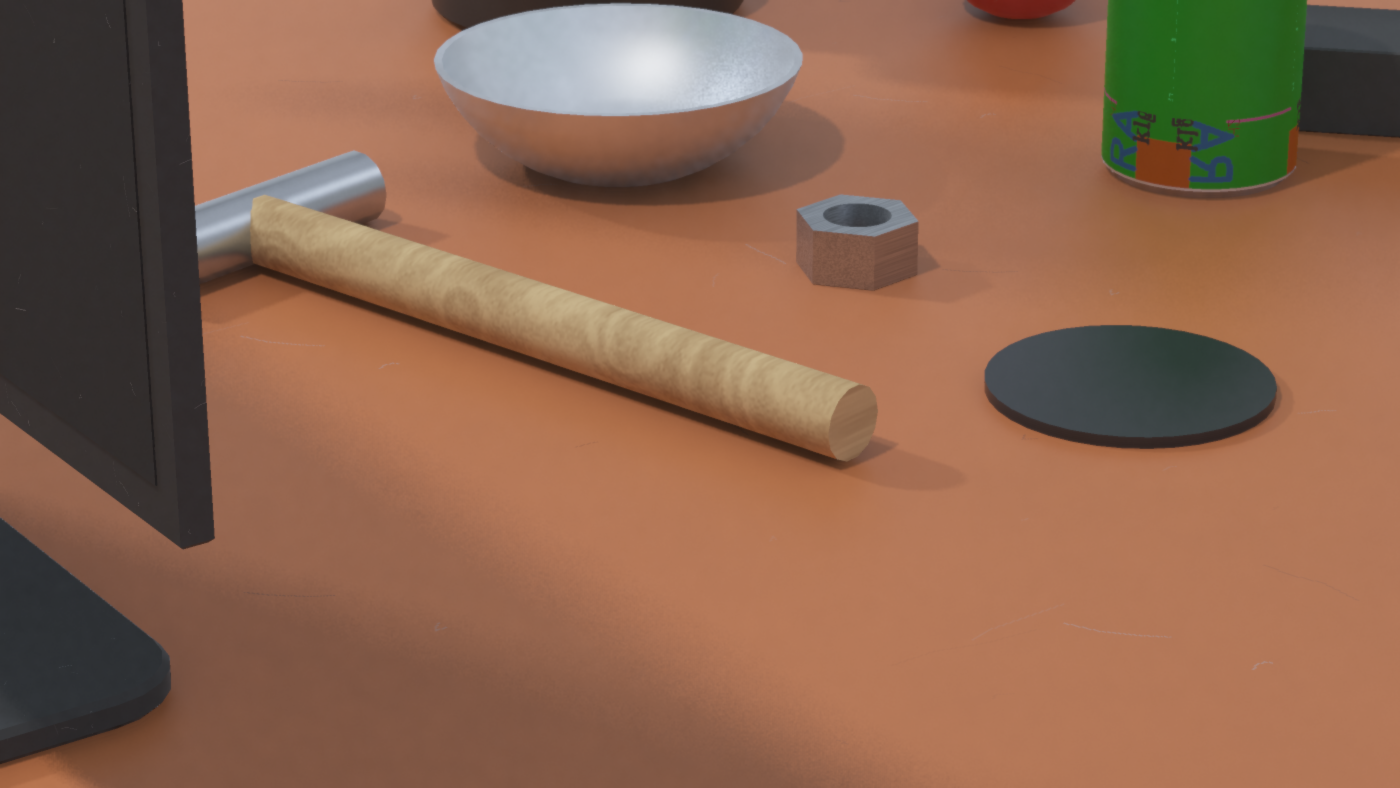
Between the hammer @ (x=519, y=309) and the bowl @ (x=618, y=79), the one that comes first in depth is the hammer.
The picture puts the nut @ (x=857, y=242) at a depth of 1.262 m.
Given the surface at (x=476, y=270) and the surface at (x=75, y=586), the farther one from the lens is the surface at (x=476, y=270).
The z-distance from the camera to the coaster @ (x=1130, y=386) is 1.177 m.
